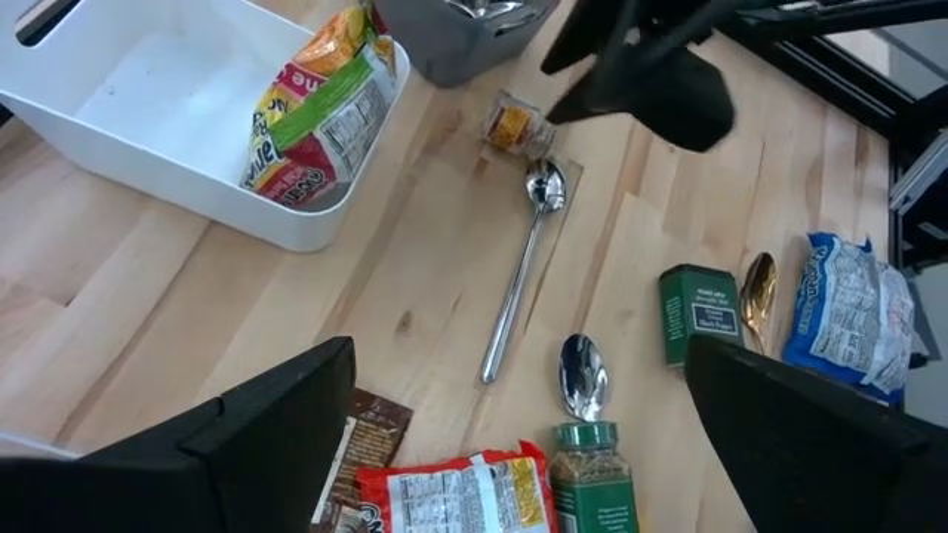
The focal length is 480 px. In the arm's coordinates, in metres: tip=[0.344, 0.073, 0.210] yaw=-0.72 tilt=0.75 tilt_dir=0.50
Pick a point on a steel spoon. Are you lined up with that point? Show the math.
Steel spoon: pixel (522, 267)
Going straight down, the gripper lands at: (391, 413)
Gap right in the image ~ 0.094 m
Gap up in the image ~ 0.111 m
Image right, in the arm's axes = (cos(yaw), sin(yaw)) = (cos(-0.72), sin(-0.72)) = (0.752, -0.659)
Image up, in the arm's axes = (-sin(yaw), cos(yaw)) = (0.659, 0.752)
Move = gap right * image right + gap up * image up = 0.094 * (0.752, -0.659) + 0.111 * (0.659, 0.752) = (0.144, 0.022) m
Goal = tip + move = (0.344, 0.073) + (0.144, 0.022) = (0.488, 0.095) m
Distance to move = sqrt(0.144**2 + 0.022**2) = 0.146 m
Lined up (within 0.02 m)? 0.146 >= 0.02, so no
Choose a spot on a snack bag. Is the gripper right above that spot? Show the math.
Snack bag: pixel (320, 110)
Going straight down, the gripper lands at: (391, 413)
Gap right in the image ~ -0.059 m
Gap up in the image ~ 0.141 m
Image right, in the arm's axes = (cos(yaw), sin(yaw)) = (cos(-0.72), sin(-0.72)) = (0.752, -0.659)
Image up, in the arm's axes = (-sin(yaw), cos(yaw)) = (0.659, 0.752)
Move = gap right * image right + gap up * image up = -0.059 * (0.752, -0.659) + 0.141 * (0.659, 0.752) = (0.049, 0.145) m
Goal = tip + move = (0.344, 0.073) + (0.049, 0.145) = (0.393, 0.218) m
Distance to move = sqrt(0.049**2 + 0.145**2) = 0.153 m
Lined up (within 0.02 m)? 0.153 >= 0.02, so no
